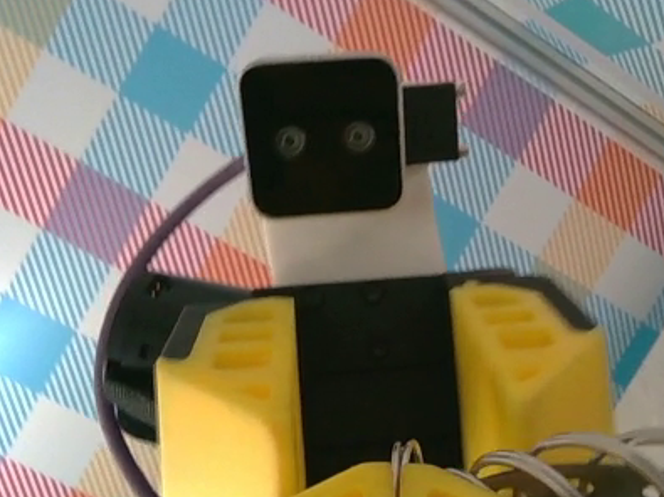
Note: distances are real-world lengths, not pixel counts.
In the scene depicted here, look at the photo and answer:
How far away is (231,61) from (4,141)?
26.3cm

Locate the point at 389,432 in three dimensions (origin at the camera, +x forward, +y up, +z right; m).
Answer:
(0.176, -0.049, 0.015)

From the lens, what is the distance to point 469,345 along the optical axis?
14.8 cm

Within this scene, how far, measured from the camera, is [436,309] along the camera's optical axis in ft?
0.58

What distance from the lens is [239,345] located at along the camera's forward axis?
5.43 inches

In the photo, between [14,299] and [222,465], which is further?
[14,299]

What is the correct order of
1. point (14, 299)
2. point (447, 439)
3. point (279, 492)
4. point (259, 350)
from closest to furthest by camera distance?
point (279, 492)
point (259, 350)
point (447, 439)
point (14, 299)

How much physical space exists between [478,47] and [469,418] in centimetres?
68.5

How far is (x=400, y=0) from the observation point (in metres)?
0.76

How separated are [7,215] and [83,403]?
232 mm

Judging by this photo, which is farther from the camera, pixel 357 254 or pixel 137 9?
pixel 137 9

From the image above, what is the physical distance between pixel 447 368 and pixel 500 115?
2.165 ft

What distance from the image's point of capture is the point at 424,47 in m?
0.77

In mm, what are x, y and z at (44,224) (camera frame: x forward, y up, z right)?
(766, 27, -321)

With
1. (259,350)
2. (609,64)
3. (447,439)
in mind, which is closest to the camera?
(259,350)

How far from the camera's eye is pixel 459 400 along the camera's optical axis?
0.17m

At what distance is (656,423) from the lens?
697mm

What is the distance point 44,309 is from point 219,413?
73.9 cm

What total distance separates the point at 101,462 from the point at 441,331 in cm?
73.9

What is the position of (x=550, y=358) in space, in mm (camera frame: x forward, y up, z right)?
(118, -20, 40)

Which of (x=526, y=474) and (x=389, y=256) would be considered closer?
(x=526, y=474)

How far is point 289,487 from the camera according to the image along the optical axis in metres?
0.10

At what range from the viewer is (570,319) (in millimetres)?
136
